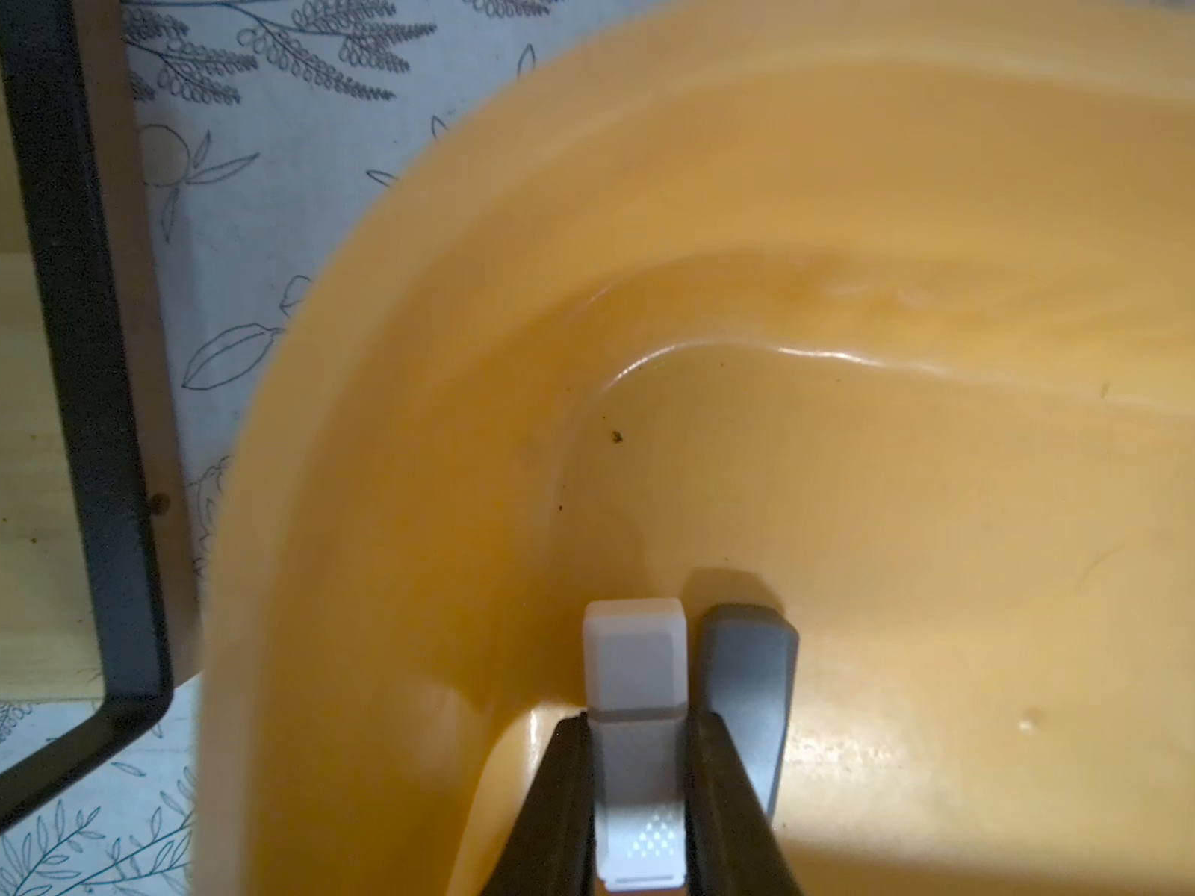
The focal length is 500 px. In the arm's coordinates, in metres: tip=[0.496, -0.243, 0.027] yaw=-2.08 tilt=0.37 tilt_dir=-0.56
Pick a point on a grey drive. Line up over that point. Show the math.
Grey drive: at (749, 675)
Where the gripper would land: (628, 732)
Offset right in the image ≈ 0.023 m
Offset up in the image ≈ 0.010 m
Image right, in the arm's axes = (cos(yaw), sin(yaw)) = (cos(-2.08), sin(-2.08)) = (-0.487, -0.873)
Image up, in the arm's axes = (-sin(yaw), cos(yaw)) = (0.873, -0.487)
Move = offset right × image right + offset up × image up = 0.023 × (-0.487, -0.873) + 0.010 × (0.873, -0.487) = (-0.002, -0.025) m
New position = tip + move = (0.496, -0.243) + (-0.002, -0.025) = (0.494, -0.268) m
Length of the move = √((-0.002)² + (-0.025)²) = 0.025 m
Lined up already (within 0.02 m)? 0.025 ≥ 0.02, so no
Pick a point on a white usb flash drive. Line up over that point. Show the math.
White usb flash drive: at (634, 667)
Where the gripper would land: (628, 732)
Offset right in the image ≈ 0.001 m
Offset up in the image ≈ 0.019 m
Image right, in the arm's axes = (cos(yaw), sin(yaw)) = (cos(-2.08), sin(-2.08)) = (-0.487, -0.873)
Image up, in the arm's axes = (-sin(yaw), cos(yaw)) = (0.873, -0.487)
Move = offset right × image right + offset up × image up = 0.001 × (-0.487, -0.873) + 0.019 × (0.873, -0.487) = (0.016, -0.010) m
New position = tip + move = (0.496, -0.243) + (0.016, -0.010) = (0.512, -0.253) m
Length of the move = √(0.016² + (-0.010)²) = 0.019 m
Lined up already (within 0.02 m)? 0.019 < 0.02, so yes
